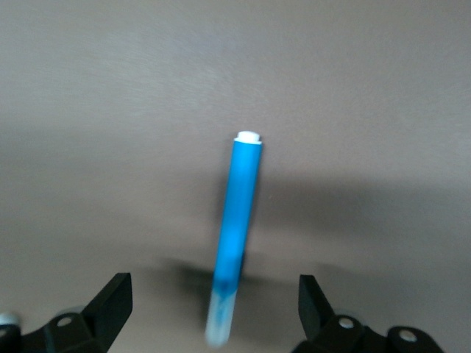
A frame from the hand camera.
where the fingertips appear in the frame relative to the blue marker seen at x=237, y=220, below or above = Below
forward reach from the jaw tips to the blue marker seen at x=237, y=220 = 0.005 meters
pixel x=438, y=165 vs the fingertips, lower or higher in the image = Higher
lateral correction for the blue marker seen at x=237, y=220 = Right
